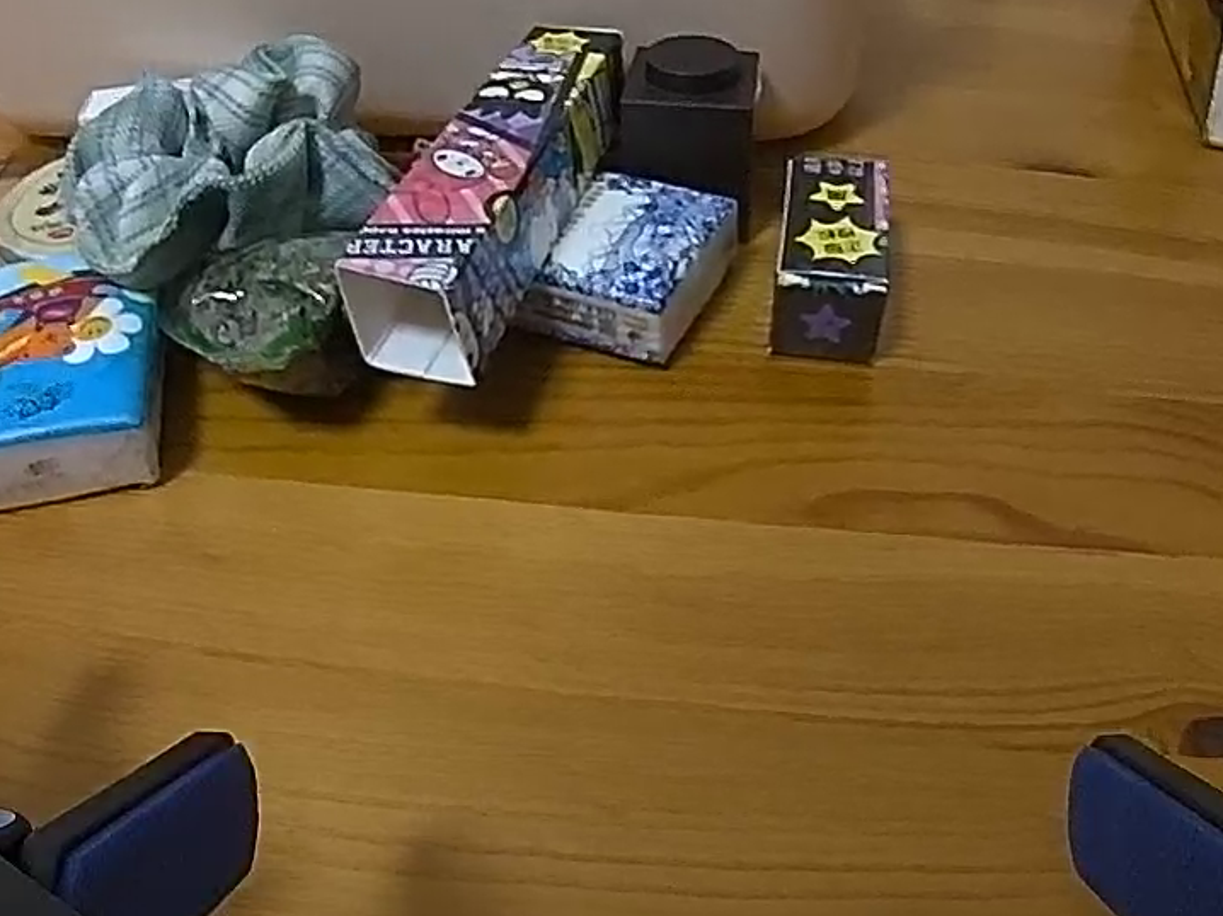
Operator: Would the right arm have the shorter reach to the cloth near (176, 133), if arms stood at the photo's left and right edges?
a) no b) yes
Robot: a
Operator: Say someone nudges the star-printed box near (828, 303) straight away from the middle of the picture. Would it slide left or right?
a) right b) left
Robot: a
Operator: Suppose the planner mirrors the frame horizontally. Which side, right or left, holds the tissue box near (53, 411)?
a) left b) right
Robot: b
